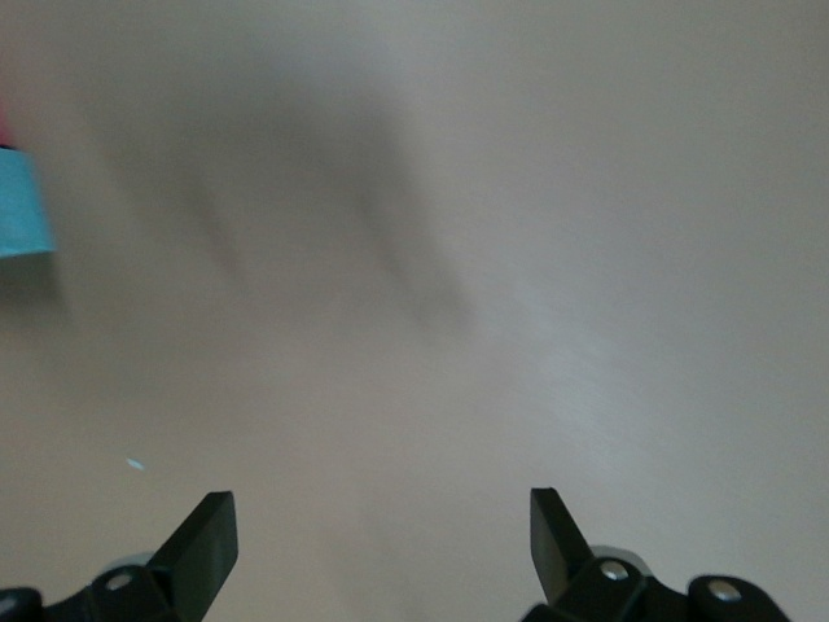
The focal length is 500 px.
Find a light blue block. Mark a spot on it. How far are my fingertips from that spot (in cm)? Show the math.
Where the fingertips would meet: at (384, 495), depth ~ 16.4 cm
Light blue block: at (23, 227), depth ~ 29.0 cm
Forward = object depth - fingertip depth = 29.0 - 16.4 = 12.6 cm
Right of the fingertips ~ -21.9 cm
Down from the fingertips ~ -11.0 cm
Distance = sqrt(forward**2 + right**2 + down**2) = sqrt(12.6**2 + (-21.9)**2 + (-11.0)**2) = 27.6 cm
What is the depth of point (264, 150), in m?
0.291
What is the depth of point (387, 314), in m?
0.307
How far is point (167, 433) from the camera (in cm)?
32.7
